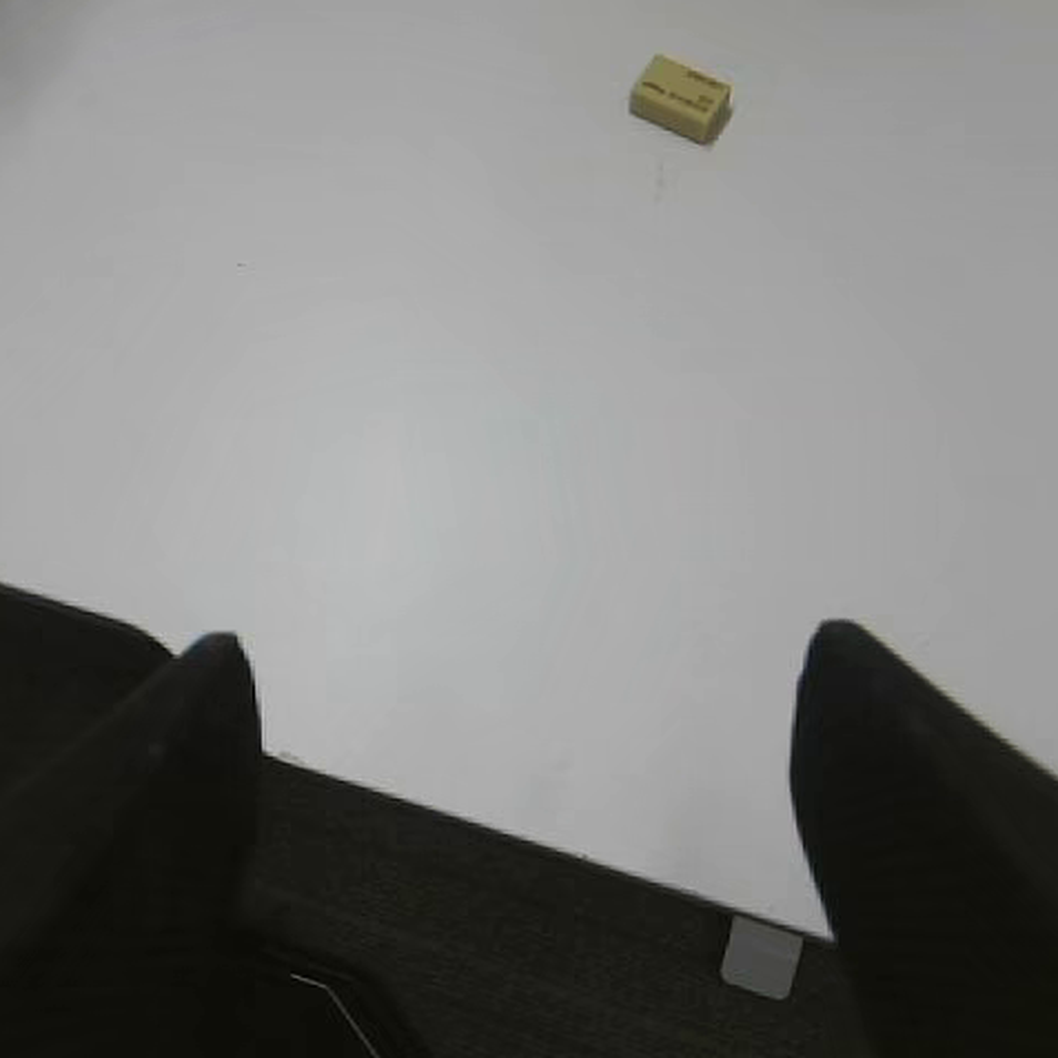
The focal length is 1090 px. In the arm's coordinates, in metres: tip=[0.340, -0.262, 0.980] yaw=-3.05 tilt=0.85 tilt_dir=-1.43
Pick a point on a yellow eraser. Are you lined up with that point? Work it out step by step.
Yellow eraser: at (679, 98)
Where the gripper would land if lowered vertically: (558, 866)
Gap right in the image ≈ 0.050 m
Gap up in the image ≈ 0.262 m
Image right, in the arm's axes = (cos(yaw), sin(yaw)) = (cos(-3.05), sin(-3.05)) = (-0.996, -0.091)
Image up, in the arm's axes = (-sin(yaw), cos(yaw)) = (0.091, -0.996)
Move = gap right × image right + gap up × image up = 0.050 × (-0.996, -0.091) + 0.262 × (0.091, -0.996) = (-0.026, -0.266) m
New position = tip + move = (0.340, -0.262) + (-0.026, -0.266) = (0.314, -0.528) m
Distance to move = √((-0.026)² + (-0.266)²) = 0.267 m
Lined up (within 0.02 m)? 0.267 ≥ 0.02, so no
